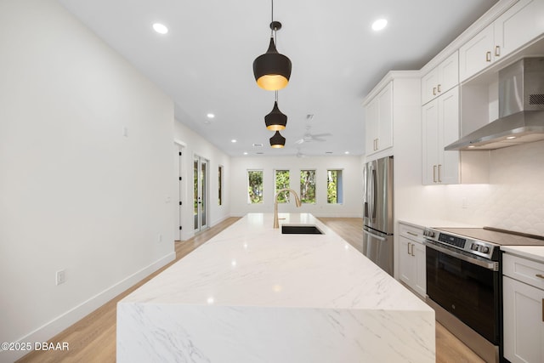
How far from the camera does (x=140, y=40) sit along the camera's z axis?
2.56m

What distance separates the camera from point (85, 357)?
1829 mm

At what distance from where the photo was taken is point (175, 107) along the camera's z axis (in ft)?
15.1

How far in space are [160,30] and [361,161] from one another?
9.43m

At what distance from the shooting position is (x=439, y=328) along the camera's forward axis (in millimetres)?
2221

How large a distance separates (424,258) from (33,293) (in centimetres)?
349

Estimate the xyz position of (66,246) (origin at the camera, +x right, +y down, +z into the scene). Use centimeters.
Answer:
(-186, 59, 221)

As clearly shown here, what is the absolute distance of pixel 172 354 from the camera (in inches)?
32.2

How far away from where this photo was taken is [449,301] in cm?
217

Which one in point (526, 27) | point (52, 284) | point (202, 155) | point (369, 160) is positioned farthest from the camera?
point (202, 155)

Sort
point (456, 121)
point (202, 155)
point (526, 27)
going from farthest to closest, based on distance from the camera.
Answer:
point (202, 155) > point (456, 121) > point (526, 27)

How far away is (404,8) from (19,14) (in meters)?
3.04

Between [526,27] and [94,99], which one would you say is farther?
[94,99]

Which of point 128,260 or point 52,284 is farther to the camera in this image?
point 128,260

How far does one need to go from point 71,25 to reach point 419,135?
12.6 feet

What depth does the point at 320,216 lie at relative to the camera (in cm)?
1066

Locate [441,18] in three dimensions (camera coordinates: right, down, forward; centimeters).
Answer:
(153, -147, 220)

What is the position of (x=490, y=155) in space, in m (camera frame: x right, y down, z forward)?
(2.20, -0.27, 2.45)

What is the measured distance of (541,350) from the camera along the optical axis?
148 centimetres

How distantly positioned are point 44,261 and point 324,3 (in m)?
3.15

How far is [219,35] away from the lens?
2.46 metres

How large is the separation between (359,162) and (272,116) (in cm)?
876

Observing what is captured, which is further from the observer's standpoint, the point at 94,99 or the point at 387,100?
the point at 387,100
